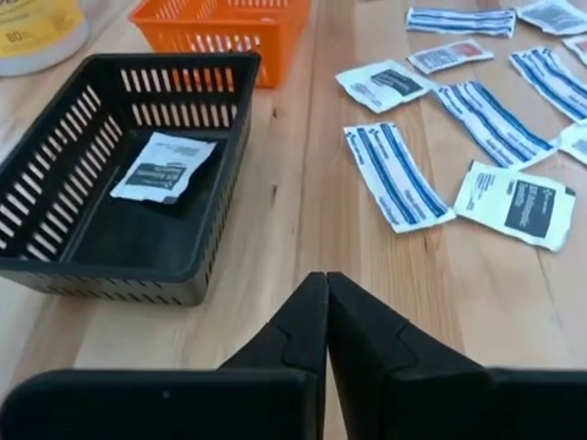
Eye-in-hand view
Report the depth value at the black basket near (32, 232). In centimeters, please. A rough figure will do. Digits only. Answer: 20
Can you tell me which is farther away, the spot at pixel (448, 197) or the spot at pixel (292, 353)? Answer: spot at pixel (448, 197)
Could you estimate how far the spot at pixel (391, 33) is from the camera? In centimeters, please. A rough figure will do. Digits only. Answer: 35
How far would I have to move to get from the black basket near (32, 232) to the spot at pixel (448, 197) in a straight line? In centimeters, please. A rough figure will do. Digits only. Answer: 22
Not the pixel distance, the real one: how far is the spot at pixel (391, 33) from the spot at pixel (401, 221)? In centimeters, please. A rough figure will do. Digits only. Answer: 21
